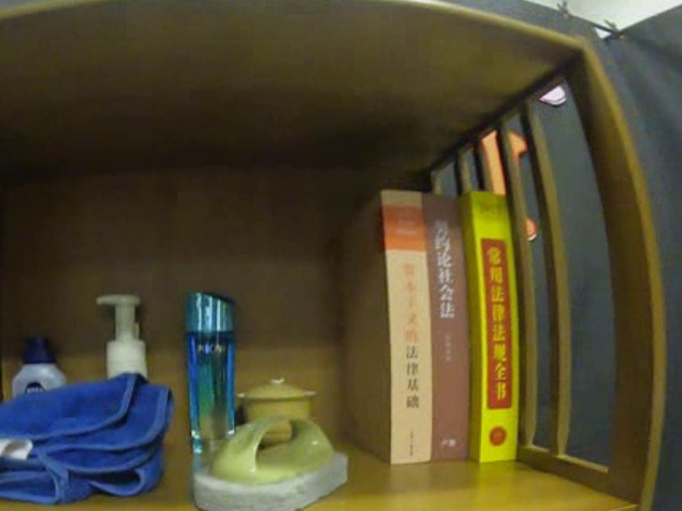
The wooden cabinet at (617,334) appears at a camera distance of 0.330 meters.
The distance from the camera to the spot at (162,103) is 0.461 meters.
Between the spot at (230,358) and the wooden cabinet at (617,334), the distance is 0.390 meters.
The spot at (179,239) has a depth from the camera of 0.610 meters.
The spot at (204,302) has a depth from the camera of 0.529 meters.
In the comparison between the spot at (290,378) and the spot at (681,287), the closer to the camera is the spot at (290,378).
